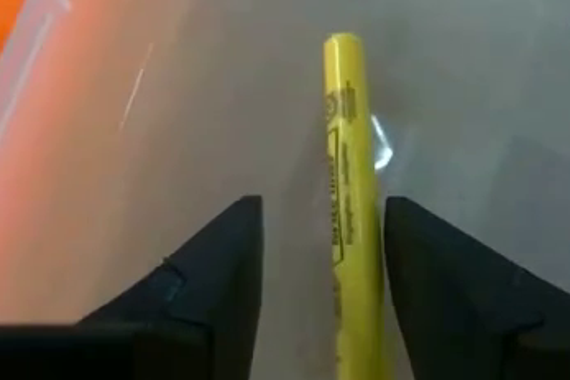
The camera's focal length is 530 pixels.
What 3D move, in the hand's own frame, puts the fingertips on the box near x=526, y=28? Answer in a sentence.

The gripper should go 5.2 centimeters right, 3.4 centimeters up and 4.1 centimeters forward.

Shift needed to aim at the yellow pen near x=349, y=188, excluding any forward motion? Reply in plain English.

Needs 0.3 centimeters right and 0.8 centimeters up to point at the yellow pen near x=349, y=188.

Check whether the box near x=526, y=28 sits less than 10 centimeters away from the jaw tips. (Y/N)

Y

